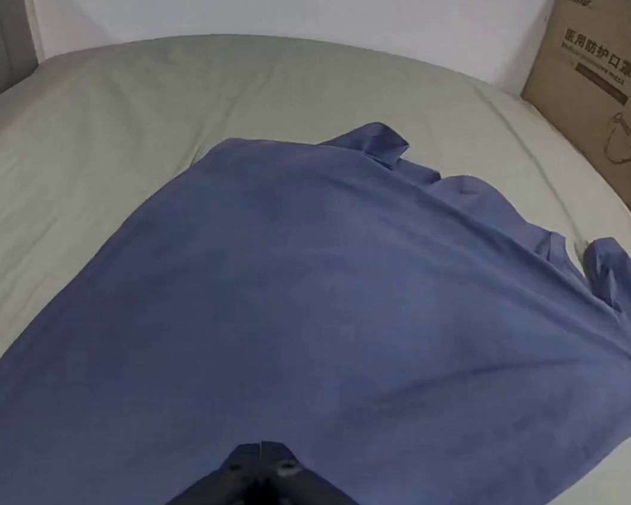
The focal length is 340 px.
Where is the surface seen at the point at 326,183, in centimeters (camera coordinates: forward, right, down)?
(30.6, 1.1, -6.3)

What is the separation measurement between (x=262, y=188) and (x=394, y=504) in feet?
0.84

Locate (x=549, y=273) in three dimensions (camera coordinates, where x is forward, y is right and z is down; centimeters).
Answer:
(28.4, 22.8, 1.1)

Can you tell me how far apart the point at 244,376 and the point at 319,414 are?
4.8 cm

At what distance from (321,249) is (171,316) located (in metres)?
0.12

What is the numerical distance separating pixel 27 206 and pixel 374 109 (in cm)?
47.7

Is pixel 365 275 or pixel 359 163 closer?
pixel 365 275

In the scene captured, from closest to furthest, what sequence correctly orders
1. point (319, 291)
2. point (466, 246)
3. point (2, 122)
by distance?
point (319, 291) → point (466, 246) → point (2, 122)

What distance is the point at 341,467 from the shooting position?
5.97 inches

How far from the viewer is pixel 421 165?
1.305 ft

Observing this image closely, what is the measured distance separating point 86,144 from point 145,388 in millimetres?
324

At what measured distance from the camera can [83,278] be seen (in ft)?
0.68

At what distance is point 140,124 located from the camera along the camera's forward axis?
14.77 inches

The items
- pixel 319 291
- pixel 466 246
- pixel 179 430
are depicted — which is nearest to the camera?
pixel 179 430

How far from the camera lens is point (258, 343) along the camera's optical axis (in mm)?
193

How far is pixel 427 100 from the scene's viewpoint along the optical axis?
0.60 m

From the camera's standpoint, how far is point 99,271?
0.21 meters

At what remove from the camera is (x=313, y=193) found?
0.29 metres

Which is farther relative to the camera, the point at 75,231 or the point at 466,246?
the point at 466,246

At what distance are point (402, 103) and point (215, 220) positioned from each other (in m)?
0.44

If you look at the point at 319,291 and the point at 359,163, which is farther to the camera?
the point at 359,163

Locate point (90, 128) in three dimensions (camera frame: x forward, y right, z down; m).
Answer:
(0.363, -0.283, -0.177)

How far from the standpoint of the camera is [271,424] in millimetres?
162
